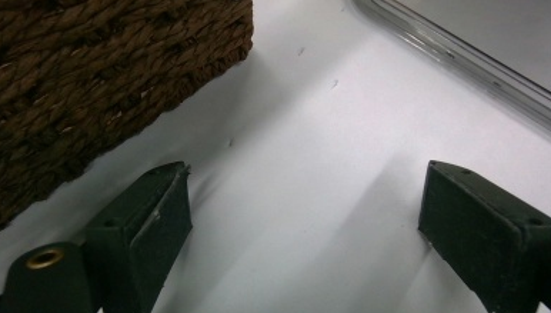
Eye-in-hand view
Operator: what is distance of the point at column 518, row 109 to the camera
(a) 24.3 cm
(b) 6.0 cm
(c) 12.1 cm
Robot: (c)
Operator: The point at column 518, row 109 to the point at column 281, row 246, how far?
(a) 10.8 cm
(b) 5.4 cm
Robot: (a)
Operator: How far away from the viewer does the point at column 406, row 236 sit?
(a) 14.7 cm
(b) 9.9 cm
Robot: (b)
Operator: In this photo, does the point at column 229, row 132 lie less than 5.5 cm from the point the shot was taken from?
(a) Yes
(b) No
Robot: (b)
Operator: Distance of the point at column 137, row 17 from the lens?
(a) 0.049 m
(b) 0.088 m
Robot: (b)
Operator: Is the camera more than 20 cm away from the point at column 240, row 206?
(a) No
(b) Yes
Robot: (a)
